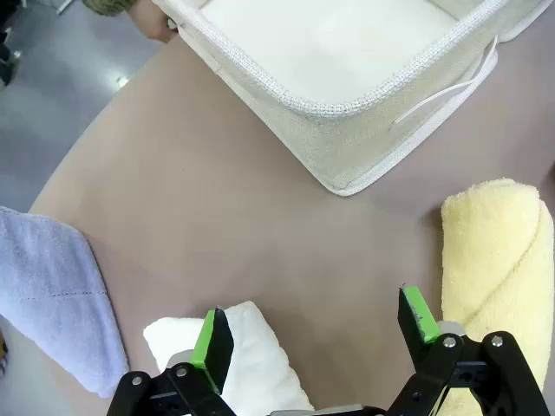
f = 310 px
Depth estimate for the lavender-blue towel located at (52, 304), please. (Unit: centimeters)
21.9 centimeters

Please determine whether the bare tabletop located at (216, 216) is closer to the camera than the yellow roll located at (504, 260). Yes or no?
No

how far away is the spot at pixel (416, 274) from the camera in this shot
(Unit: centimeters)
22.5 centimeters

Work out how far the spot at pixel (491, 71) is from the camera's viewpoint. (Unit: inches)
8.7 inches

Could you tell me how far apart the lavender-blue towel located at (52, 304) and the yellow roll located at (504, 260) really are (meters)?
0.342 meters

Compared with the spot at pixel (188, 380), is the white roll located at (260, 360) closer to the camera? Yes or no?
No

